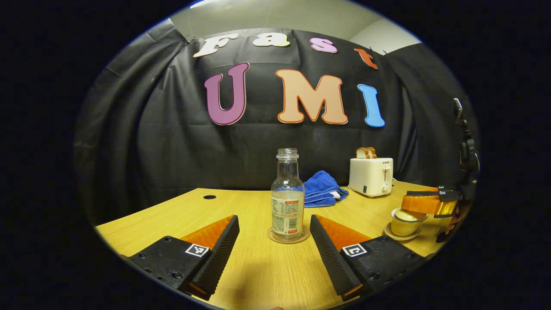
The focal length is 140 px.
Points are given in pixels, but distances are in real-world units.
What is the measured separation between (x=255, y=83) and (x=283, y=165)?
1.811 ft

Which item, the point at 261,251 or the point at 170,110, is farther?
the point at 170,110

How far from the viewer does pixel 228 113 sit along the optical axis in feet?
1.895

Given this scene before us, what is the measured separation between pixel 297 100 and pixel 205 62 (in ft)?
2.072

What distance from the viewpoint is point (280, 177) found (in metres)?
0.231

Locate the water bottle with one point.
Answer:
[287,202]

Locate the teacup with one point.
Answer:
(403, 221)

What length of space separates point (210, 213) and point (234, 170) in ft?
0.947

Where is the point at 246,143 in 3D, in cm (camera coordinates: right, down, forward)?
(-12.8, -7.6, 59.4)

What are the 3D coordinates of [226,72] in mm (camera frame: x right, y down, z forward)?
(-262, -512, 564)

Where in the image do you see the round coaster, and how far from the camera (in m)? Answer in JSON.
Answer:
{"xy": [291, 241], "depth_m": 0.216}

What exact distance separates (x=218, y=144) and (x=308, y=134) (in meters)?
0.411

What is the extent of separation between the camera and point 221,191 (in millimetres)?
602

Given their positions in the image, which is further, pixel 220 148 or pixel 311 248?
pixel 220 148

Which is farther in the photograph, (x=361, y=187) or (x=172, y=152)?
(x=172, y=152)

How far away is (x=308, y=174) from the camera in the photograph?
0.604 metres

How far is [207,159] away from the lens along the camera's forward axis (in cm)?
61.1

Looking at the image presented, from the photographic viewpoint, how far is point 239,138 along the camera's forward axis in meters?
0.596

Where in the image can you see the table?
(254,271)

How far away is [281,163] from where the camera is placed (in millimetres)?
230

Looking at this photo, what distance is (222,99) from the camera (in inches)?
22.65
